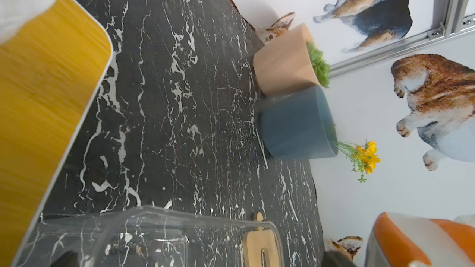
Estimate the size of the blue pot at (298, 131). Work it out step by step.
Physical span ≈ 16.1 cm
Opposite edges: (263, 141), (332, 118)
Span in pixels = √((332 − 263)² + (141 − 118)²) = 73 px
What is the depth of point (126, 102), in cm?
25.6
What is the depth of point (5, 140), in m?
0.088
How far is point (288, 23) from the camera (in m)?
0.663
